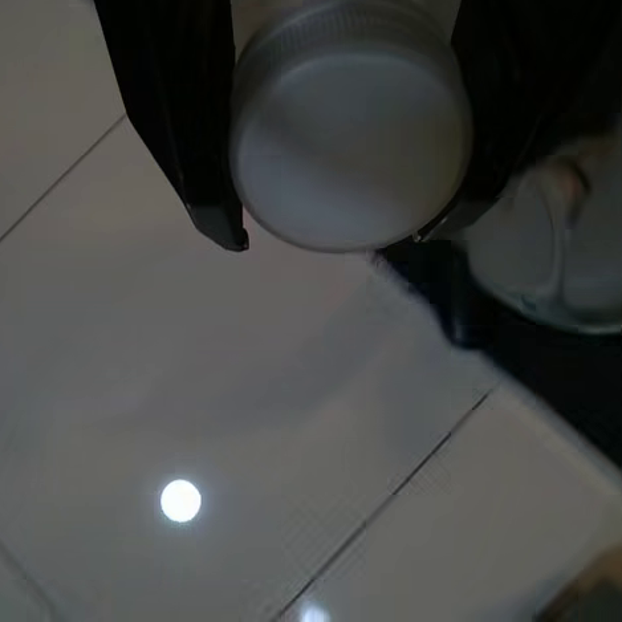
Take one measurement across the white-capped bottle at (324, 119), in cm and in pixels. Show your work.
Actual span ≈ 3.3 cm
Opposite edges: (231, 119), (471, 119)
Span in pixels = 471 - 231 = 240 px
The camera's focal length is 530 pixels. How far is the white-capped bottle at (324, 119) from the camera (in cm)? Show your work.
Distance from the camera = focal length · actual span / span in pixels = 530 · 3.3 / 240 = 7.3 cm
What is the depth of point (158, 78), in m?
0.066
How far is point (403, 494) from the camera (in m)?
0.551
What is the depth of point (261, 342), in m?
0.587
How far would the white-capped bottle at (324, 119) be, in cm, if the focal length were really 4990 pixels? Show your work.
Distance from the camera = focal length · actual span / span in pixels = 4990 · 3.3 / 240 = 68.6 cm
